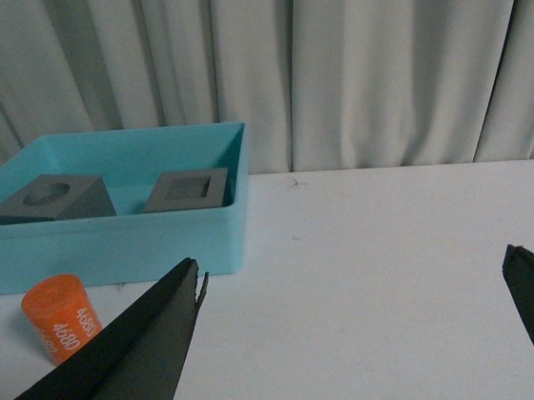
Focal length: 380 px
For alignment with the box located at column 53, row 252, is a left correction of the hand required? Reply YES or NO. YES
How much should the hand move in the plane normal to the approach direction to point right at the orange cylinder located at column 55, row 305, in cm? The sideways and vertical offset from the gripper's axis to the orange cylinder located at column 55, row 305 is 22.4 cm left and 19.0 cm down.
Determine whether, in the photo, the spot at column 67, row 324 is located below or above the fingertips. In the photo, the spot at column 67, row 324 is below the fingertips.
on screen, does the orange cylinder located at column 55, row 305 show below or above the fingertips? In the image, the orange cylinder located at column 55, row 305 is below the fingertips.
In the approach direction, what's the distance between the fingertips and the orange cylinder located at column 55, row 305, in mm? 149 mm from the fingertips.
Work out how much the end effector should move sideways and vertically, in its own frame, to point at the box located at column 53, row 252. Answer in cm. The in-plane displacement from the gripper axis to the box located at column 53, row 252 amounts to 28.6 cm left and 21.1 cm down.
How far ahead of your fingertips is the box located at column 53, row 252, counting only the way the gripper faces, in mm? I'd say 239 mm.
